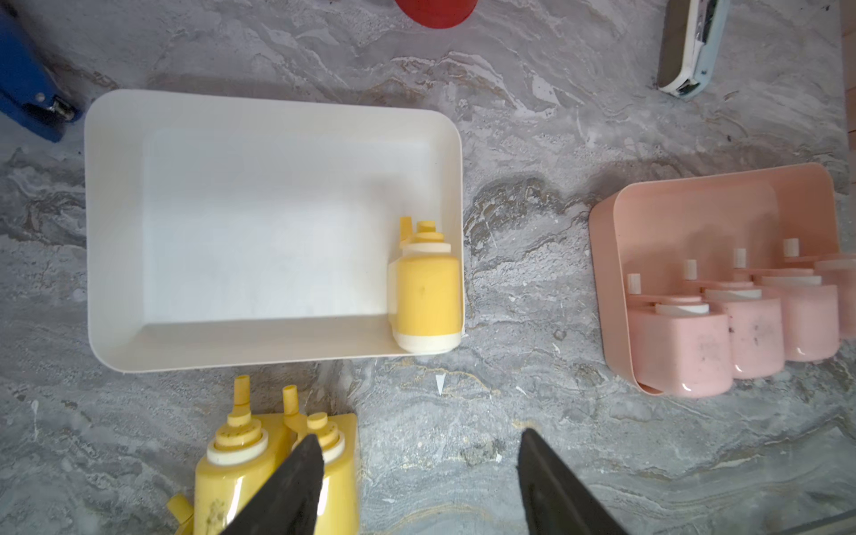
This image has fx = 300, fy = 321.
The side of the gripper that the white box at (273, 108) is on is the left.
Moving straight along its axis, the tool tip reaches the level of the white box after 194mm.
